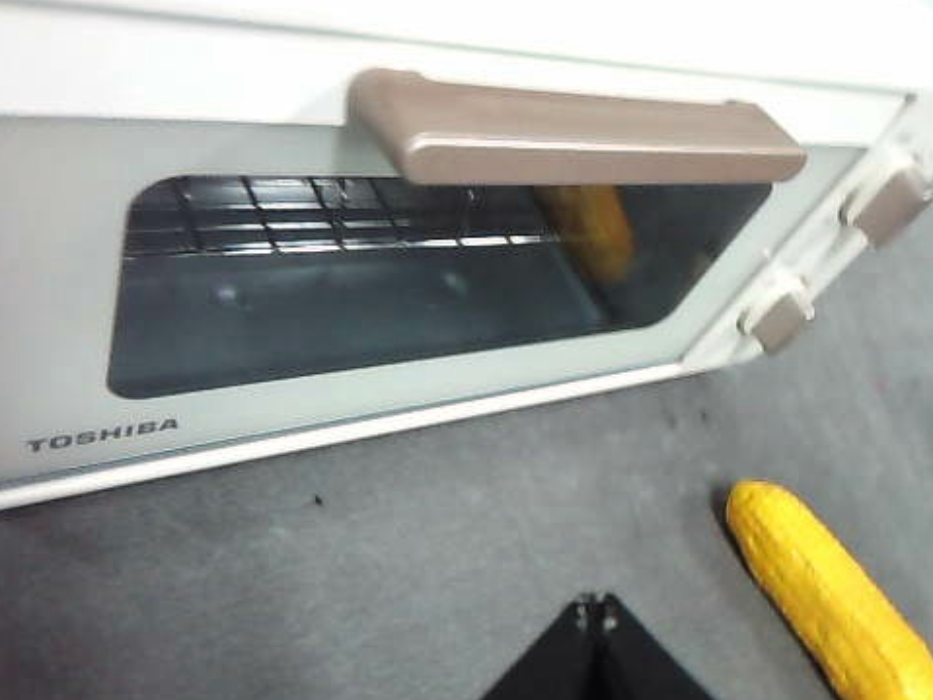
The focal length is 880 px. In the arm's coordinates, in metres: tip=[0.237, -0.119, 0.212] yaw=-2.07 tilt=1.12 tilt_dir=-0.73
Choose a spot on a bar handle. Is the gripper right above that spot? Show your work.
Bar handle: at (577, 135)
Going straight down, the gripper lands: below the image
Error right in the image ~ -0.004 m
Error up in the image ~ 0.138 m
Image right, in the arm's axes = (cos(yaw), sin(yaw)) = (cos(-2.07), sin(-2.07)) = (-0.479, -0.878)
Image up, in the arm's axes = (-sin(yaw), cos(yaw)) = (0.878, -0.479)
Move = error right * image right + error up * image up = -0.004 * (-0.479, -0.878) + 0.138 * (0.878, -0.479) = (0.123, -0.063) m
Target = tip + move = (0.237, -0.119) + (0.123, -0.063) = (0.360, -0.182) m
Length of the move = sqrt(0.123**2 + (-0.063)**2) = 0.138 m
Lined up (within 0.02 m)? 0.138 >= 0.02, so no
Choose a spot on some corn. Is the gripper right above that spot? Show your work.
Corn: at (832, 605)
Going straight down, the gripper lands: below the image
Error right in the image ~ 0.198 m
Error up in the image ~ 0.149 m
Image right, in the arm's axes = (cos(yaw), sin(yaw)) = (cos(-2.07), sin(-2.07)) = (-0.479, -0.878)
Image up, in the arm's axes = (-sin(yaw), cos(yaw)) = (0.878, -0.479)
Move = error right * image right + error up * image up = 0.198 * (-0.479, -0.878) + 0.149 * (0.878, -0.479) = (0.036, -0.245) m
Target = tip + move = (0.237, -0.119) + (0.036, -0.245) = (0.273, -0.364) m
Length of the move = sqrt(0.036**2 + (-0.245)**2) = 0.248 m
Lined up (within 0.02 m)? 0.248 >= 0.02, so no
